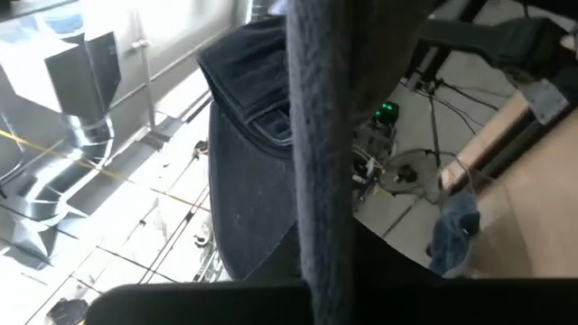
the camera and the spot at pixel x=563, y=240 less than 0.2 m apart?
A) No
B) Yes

A) No

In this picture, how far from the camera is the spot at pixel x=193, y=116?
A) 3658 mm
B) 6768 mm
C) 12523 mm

A) 3658 mm

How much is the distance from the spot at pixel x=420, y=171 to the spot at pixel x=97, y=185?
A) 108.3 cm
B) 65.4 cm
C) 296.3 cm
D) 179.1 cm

C) 296.3 cm

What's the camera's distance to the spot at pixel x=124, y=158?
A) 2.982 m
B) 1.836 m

A) 2.982 m

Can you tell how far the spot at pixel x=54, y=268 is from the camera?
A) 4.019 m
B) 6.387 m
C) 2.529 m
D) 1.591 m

C) 2.529 m

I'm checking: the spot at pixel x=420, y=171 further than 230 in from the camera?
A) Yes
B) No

B) No

